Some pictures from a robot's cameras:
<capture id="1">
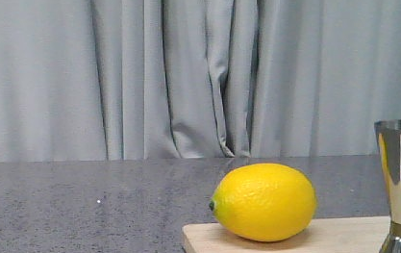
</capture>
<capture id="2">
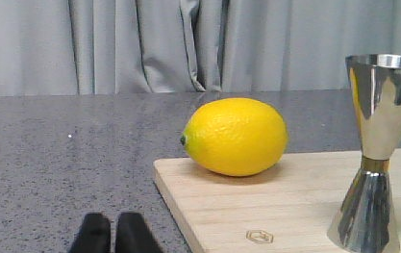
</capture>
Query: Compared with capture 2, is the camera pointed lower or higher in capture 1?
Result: higher
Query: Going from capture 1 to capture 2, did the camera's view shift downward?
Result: yes
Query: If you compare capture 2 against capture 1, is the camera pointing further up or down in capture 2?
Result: down
